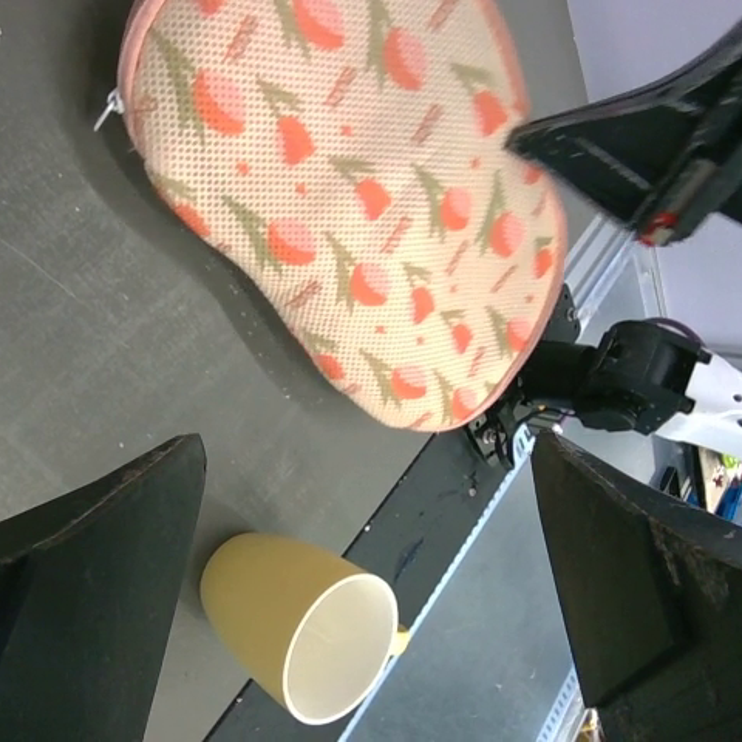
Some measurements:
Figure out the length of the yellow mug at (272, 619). About 12 cm.
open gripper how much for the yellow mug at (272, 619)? About 7 cm.
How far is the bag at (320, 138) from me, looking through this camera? About 30 cm.
